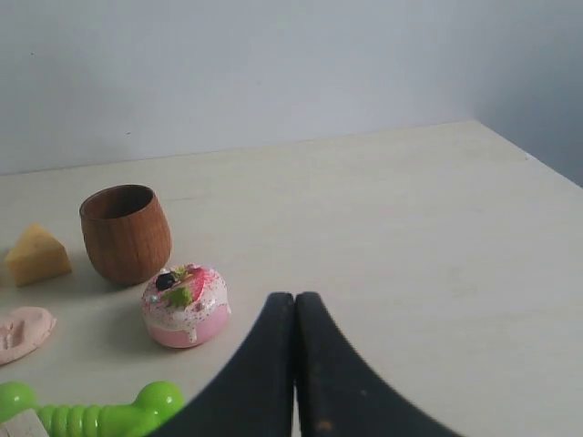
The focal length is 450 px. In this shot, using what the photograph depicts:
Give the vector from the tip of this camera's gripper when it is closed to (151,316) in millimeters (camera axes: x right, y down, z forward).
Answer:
(-107, 54, 224)

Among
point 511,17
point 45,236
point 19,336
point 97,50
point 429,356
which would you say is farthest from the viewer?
point 511,17

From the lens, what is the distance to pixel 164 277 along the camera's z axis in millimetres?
359

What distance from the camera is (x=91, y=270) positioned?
0.45 meters

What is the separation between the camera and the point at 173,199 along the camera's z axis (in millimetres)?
567

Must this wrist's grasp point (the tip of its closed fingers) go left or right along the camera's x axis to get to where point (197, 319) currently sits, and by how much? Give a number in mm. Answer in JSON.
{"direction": "left", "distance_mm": 72}

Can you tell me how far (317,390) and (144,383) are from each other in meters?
0.30

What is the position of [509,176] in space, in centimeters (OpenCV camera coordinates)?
(27.6, -3.1, 56.9)

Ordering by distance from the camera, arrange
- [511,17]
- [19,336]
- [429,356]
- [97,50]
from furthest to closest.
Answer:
[511,17] → [97,50] → [19,336] → [429,356]

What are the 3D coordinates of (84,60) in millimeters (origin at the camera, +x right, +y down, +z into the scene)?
(-271, -185, 596)

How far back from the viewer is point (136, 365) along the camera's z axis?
13.54 inches

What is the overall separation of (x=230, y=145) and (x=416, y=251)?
1.162 feet

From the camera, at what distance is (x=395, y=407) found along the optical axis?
68 millimetres

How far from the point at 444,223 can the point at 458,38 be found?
1.069 ft

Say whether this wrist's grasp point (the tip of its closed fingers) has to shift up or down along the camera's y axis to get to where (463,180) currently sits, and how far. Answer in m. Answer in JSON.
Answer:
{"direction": "up", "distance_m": 0.059}

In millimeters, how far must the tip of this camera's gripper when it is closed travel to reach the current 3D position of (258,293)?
291

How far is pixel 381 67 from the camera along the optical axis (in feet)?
2.19

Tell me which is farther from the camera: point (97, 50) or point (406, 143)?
point (406, 143)

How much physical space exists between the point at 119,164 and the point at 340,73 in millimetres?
352

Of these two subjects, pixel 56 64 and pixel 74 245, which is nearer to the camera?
pixel 74 245

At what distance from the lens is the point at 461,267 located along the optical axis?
42.2cm

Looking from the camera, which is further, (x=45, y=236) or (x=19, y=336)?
(x=45, y=236)

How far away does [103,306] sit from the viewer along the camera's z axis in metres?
0.40

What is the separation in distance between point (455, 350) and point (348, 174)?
30.2 cm

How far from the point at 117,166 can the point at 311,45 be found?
0.33 meters

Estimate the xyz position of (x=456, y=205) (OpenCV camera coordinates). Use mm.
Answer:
(191, 5, 516)

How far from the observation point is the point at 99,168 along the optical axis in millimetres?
660
